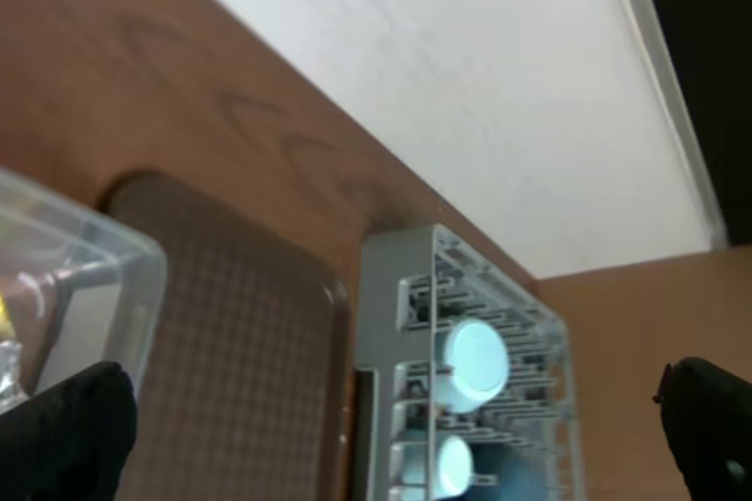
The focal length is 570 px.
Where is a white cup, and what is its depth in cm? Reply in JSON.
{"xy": [472, 359], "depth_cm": 67.3}
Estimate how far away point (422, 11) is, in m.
0.593
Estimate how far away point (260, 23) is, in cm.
61.5
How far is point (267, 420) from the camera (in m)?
0.510
